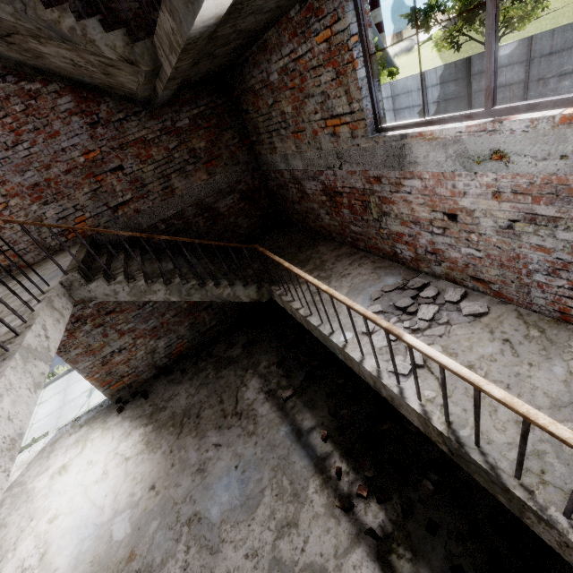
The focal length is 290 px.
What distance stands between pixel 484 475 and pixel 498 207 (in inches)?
86.8

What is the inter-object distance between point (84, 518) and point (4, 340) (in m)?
4.15

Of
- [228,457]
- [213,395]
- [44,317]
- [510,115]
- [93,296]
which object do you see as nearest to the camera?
[510,115]

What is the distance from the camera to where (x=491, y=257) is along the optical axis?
9.58 feet

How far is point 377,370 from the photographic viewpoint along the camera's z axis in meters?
2.95

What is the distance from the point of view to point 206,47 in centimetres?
336

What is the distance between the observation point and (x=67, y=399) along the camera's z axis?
9.81 m

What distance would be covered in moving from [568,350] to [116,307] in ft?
23.6

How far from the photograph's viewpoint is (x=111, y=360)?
6.58 metres

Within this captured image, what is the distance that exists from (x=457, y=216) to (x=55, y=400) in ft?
42.6

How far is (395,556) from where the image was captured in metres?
3.12

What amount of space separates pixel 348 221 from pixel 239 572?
5007 millimetres

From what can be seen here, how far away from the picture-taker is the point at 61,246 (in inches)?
214

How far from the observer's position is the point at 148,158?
5.58 meters

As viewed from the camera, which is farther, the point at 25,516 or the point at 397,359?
the point at 25,516

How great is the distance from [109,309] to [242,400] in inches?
137

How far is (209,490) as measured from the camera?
4410 millimetres

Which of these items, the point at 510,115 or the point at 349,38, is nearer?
the point at 510,115

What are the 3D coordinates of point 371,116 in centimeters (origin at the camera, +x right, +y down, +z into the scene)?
(99, -198, 334)

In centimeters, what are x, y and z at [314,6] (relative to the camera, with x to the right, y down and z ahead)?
(30, -301, 308)

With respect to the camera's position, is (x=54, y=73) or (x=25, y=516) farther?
(x=25, y=516)

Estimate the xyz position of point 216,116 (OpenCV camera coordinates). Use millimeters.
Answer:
(-1440, -3477, 5871)

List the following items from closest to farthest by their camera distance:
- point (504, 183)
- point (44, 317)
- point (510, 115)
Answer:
1. point (510, 115)
2. point (504, 183)
3. point (44, 317)
